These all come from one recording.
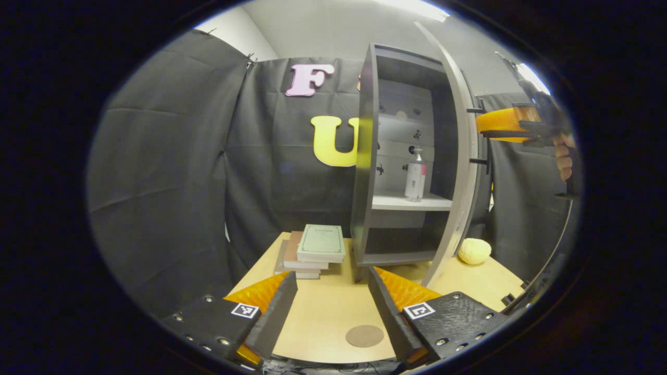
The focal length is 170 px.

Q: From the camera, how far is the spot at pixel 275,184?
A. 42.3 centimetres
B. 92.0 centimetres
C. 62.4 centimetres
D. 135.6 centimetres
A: B
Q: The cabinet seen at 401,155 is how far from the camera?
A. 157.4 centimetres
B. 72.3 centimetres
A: B
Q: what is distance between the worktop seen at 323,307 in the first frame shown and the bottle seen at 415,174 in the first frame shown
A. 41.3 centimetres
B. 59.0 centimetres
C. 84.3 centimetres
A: B
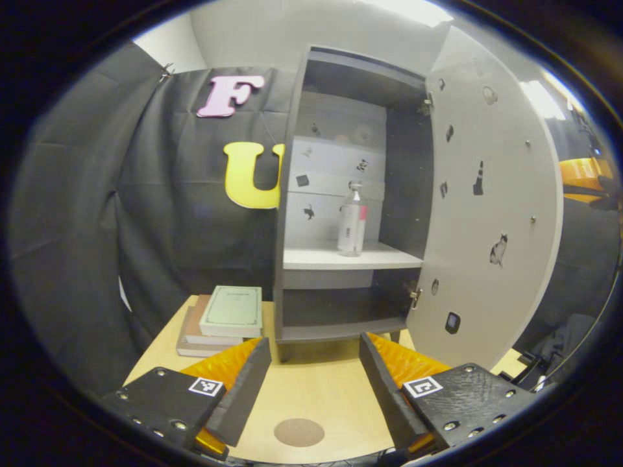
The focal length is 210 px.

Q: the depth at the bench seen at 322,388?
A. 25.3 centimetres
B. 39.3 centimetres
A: B
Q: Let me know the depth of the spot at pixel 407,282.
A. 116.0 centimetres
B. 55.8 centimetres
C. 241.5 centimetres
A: B
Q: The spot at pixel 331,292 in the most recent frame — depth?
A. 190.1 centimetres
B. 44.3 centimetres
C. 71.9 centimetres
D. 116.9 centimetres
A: C
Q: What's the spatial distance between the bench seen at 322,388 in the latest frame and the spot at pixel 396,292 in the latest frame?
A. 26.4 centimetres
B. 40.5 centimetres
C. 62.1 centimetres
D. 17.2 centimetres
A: B
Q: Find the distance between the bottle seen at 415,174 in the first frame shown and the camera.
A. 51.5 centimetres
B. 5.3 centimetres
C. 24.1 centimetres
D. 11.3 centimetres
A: A
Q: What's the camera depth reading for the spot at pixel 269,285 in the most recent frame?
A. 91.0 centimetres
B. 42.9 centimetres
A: A
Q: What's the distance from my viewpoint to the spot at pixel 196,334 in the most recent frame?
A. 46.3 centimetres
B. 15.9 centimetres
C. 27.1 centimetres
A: A
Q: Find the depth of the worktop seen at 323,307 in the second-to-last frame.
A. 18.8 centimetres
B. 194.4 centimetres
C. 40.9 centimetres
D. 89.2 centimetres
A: C
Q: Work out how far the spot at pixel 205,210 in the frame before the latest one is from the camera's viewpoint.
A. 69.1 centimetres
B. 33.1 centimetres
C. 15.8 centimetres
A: A
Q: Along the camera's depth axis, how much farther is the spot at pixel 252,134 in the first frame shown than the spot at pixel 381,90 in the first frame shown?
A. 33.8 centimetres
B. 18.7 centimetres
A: B
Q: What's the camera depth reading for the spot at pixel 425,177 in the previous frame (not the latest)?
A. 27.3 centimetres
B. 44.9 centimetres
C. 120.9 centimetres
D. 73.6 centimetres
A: D
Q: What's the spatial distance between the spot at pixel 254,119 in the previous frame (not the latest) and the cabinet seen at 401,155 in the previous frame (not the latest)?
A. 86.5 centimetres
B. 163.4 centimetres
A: A
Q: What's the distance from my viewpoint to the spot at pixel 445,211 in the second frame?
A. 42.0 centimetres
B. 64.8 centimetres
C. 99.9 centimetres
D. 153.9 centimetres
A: A
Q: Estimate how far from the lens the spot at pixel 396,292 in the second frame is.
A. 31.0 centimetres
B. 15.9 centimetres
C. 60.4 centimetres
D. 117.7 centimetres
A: C
